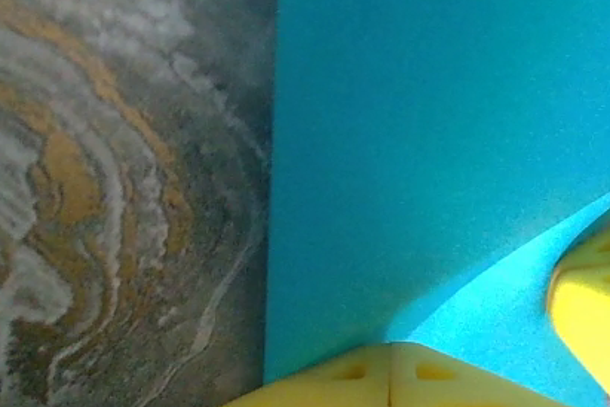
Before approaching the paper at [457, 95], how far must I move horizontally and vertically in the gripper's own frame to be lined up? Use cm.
Right: 1.1 centimeters, then up: 4.2 centimeters.

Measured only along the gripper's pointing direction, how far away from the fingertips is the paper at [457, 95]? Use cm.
1.4 centimeters.

